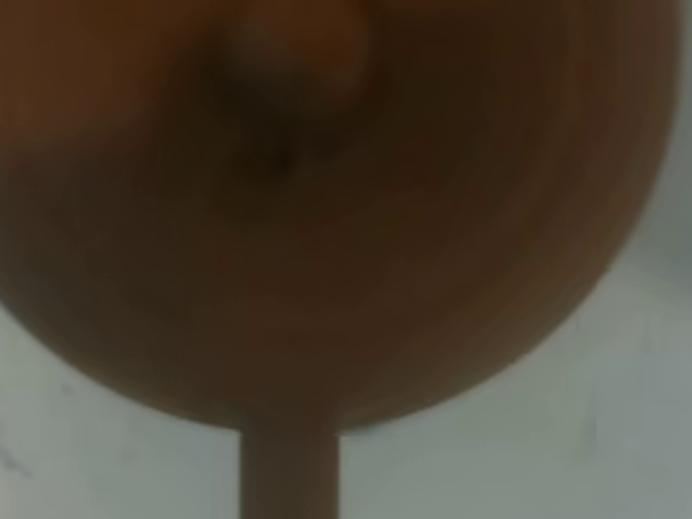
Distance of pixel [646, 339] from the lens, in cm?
roughly 22.9 cm
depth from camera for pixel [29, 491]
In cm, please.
roughly 22.9 cm
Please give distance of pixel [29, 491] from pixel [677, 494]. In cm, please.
roughly 9.5 cm
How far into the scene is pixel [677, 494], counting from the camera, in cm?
roughly 23.4 cm
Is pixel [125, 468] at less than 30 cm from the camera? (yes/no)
yes
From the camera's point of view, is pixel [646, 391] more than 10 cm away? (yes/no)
yes
